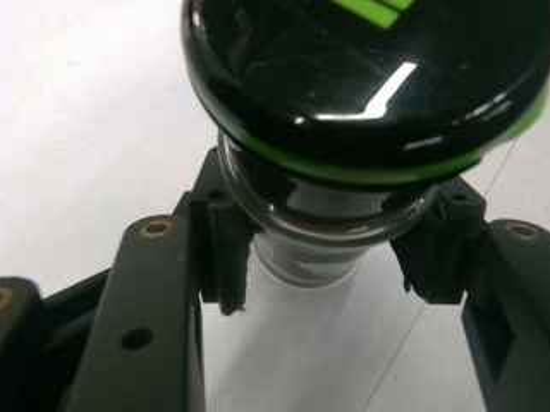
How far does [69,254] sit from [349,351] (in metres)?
0.111

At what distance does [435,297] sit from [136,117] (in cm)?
14.3

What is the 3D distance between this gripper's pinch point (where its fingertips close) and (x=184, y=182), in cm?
6.9

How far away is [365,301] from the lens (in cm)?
13.9

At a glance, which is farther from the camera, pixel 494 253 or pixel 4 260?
pixel 4 260

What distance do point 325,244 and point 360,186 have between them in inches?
0.90

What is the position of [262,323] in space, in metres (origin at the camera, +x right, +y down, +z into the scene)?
(-0.005, 0.043, 0.137)

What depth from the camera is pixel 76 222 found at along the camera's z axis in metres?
0.151

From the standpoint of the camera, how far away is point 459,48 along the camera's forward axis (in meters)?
0.042

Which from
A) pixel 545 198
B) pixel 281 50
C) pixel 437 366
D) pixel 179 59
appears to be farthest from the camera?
pixel 179 59

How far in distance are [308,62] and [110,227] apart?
0.427 ft

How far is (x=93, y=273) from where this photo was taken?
0.471 ft

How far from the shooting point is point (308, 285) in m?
0.131

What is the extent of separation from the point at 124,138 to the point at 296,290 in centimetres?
9.8

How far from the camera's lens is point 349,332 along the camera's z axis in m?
0.135

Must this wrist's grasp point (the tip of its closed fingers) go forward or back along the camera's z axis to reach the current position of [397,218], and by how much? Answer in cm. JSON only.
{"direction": "back", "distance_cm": 4.3}

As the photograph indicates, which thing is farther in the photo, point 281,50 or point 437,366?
point 437,366

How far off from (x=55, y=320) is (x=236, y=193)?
0.037 m

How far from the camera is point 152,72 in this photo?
17.7 centimetres

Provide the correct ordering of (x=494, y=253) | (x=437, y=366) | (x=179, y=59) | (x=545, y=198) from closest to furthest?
(x=494, y=253), (x=437, y=366), (x=545, y=198), (x=179, y=59)

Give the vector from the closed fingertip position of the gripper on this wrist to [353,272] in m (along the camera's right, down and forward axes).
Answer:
(0.020, 0.030, 0.036)

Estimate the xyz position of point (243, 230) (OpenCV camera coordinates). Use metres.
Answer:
(-0.006, 0.005, 0.078)

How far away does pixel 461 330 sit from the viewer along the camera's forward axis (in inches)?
5.34

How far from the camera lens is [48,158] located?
16.1 cm

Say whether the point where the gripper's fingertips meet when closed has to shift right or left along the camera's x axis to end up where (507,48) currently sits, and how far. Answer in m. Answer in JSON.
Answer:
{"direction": "right", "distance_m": 0.017}

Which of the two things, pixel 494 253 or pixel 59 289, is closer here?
pixel 494 253

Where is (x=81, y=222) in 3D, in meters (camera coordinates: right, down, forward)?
(-0.076, 0.006, 0.151)
